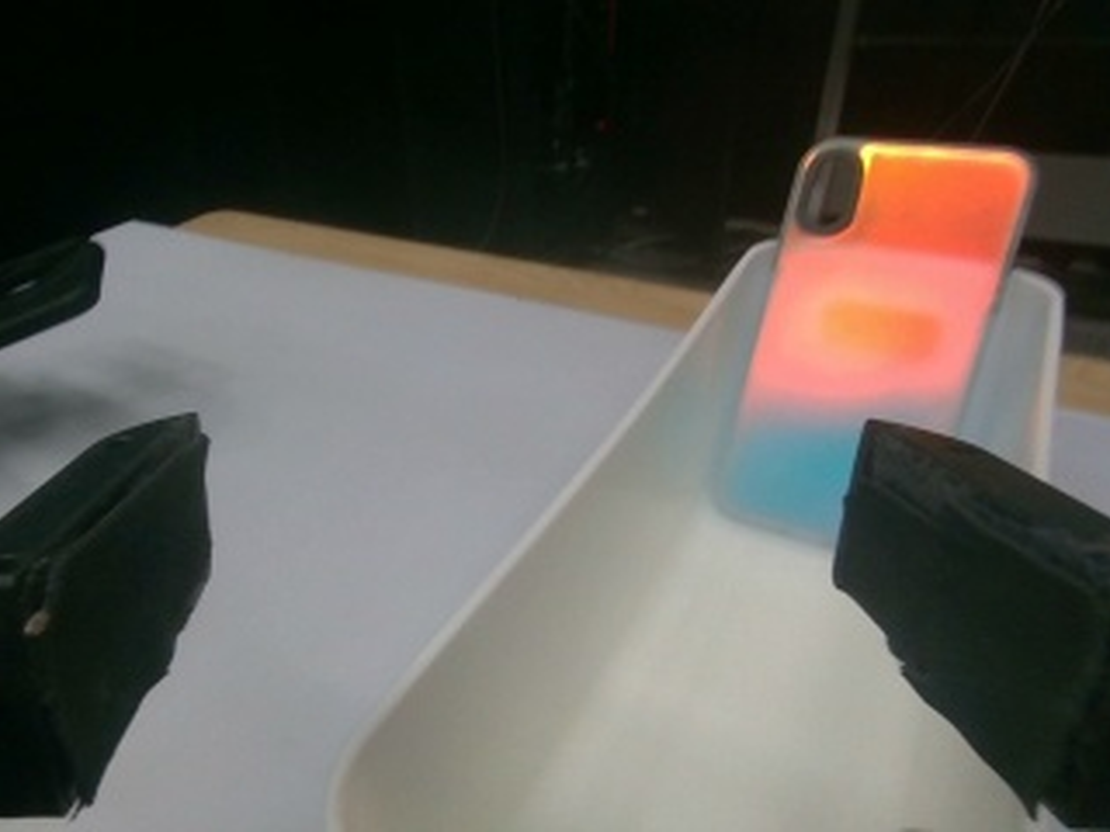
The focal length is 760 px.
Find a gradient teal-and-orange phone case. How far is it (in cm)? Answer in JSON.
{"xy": [903, 216], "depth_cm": 26.6}
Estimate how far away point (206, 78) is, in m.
1.476
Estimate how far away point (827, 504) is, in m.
0.283
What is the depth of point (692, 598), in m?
0.269
